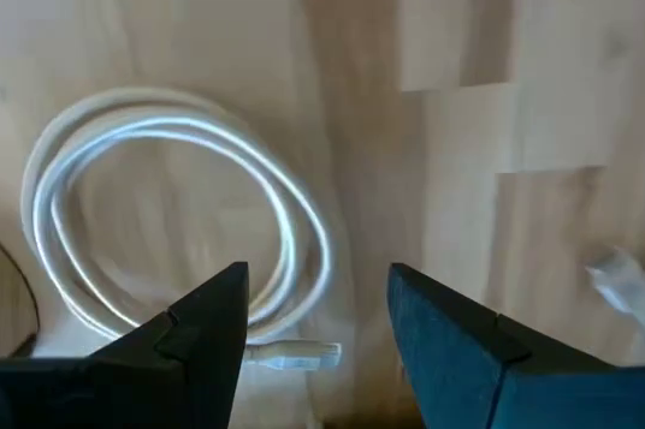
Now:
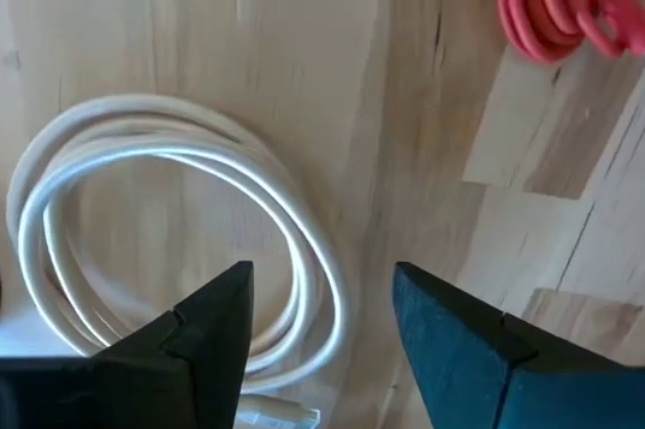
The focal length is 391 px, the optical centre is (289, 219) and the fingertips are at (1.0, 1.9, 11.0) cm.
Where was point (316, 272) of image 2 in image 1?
[297, 215]
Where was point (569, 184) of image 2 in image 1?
[496, 70]
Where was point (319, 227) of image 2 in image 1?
[292, 171]
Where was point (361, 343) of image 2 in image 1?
[357, 267]
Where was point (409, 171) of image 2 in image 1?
[353, 95]
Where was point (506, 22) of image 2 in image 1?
out of view
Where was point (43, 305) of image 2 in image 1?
[75, 302]
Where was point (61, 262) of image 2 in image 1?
[81, 260]
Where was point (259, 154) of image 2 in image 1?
[223, 117]
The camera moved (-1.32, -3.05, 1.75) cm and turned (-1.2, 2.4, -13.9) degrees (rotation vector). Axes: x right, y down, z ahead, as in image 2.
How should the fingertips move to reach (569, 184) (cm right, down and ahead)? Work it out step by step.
Match in image 1: (496, 70)
Lens distortion: small
Corrected for the turn = (496, 70) rotated by (1.2, -2.4, 13.9) degrees = (507, 116)
Shift in y = 116 - 184 = -68 px
Pixels from centre = 116 - 219 = -103 px
Depth = (focal length · move down - pixels from centre · move ahead) / shift = (391 · (-3.05) - (-103) · 1.75) / (-68) = (-1192.55 - (-180.25)) / (-68) = -1012.3 / (-68) = 14.9 cm
Right of the camera = (x - centre x) · depth / focal length = (569 - 289) · 14.9 / 391 = 10.7 cm
Down from the camera = (y - centre y) · depth / focal length = (184 - 219) · 14.9 / 391 = -1.3 cm
From the fingertips = (right, down, depth) - fingertips = (10.7, -1.3, 14.9) - (1.0, 1.9, 11.0) = (9.7, -3.2, 3.9) cm
If I closed now, would that point be between the fingertips? no
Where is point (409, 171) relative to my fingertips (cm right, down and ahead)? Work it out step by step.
Match in image 1: (353, 95)
Lens distortion: small
Corrected for the turn = (353, 95) rotated by (1.2, -2.4, 13.9) degrees = (366, 104)
Shift in y = 104 - 171 = -67 px
Pixels from centre = 104 - 219 = -115 px
Depth = (focal length · move down - pixels from centre · move ahead) / shift = (391 · (-3.05) - (-115) · 1.75) / (-67) = (-1192.55 - (-201.25)) / (-67) = -991.3 / (-67) = 14.8 cm
Right of the camera = (x - centre x) · depth / focal length = (409 - 289) · 14.8 / 391 = 4.5 cm
Down from the camera = (y - centre y) · depth / focal length = (171 - 219) · 14.8 / 391 = -1.8 cm
From the fingertips = (right, down, depth) - fingertips = (4.5, -1.8, 14.8) - (1.0, 1.9, 11.0) = (3.5, -3.7, 3.8) cm
If I closed now, would that point be between the fingertips? no
